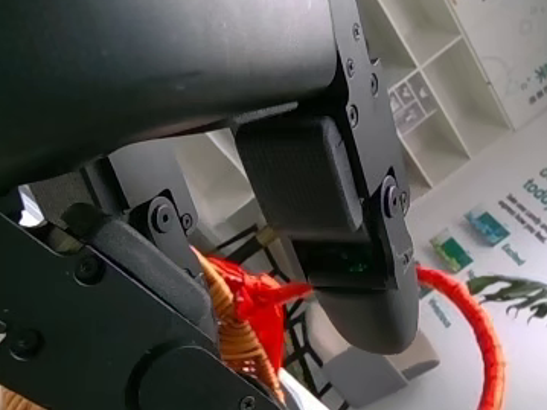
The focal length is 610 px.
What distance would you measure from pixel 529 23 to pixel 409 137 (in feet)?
3.680

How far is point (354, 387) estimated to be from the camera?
9.977ft

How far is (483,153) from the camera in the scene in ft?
13.865

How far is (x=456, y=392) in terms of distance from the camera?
307.3cm

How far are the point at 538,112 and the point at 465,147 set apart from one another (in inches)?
22.18

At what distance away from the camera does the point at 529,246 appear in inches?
135.13

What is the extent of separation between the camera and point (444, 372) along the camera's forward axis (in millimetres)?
3194

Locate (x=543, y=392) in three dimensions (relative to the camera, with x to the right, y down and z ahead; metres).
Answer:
(1.309, 0.911, 2.771)

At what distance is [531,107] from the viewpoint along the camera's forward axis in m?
4.184

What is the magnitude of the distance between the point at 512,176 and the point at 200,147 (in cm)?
204.3

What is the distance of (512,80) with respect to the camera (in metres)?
4.113

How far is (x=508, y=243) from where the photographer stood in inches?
139.79

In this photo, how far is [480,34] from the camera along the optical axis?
3.997 meters

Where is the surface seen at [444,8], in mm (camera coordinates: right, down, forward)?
(1125, -1293, 3967)

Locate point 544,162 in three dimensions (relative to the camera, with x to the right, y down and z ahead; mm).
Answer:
(1760, -281, 3797)
